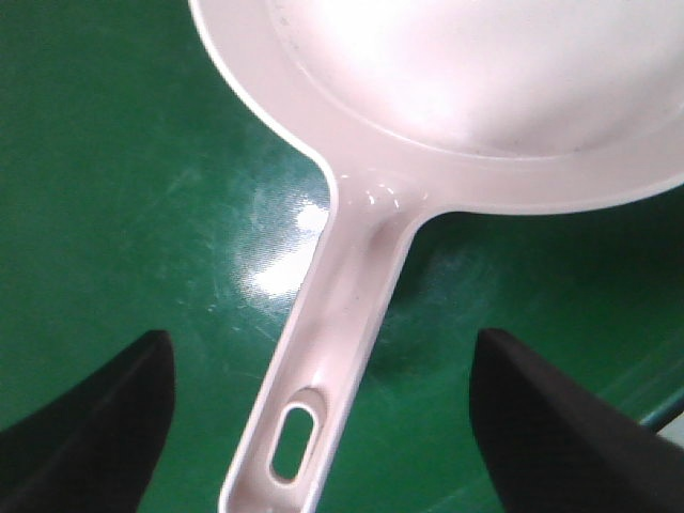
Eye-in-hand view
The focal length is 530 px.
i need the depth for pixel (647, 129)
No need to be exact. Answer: It's 8 inches away.
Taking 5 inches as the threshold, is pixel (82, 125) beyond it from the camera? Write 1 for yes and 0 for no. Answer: 1
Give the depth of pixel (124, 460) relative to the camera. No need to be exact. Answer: Depth: 4 inches.
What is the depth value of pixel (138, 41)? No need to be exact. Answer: 10 inches.
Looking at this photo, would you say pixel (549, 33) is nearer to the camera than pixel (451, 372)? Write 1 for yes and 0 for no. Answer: 1
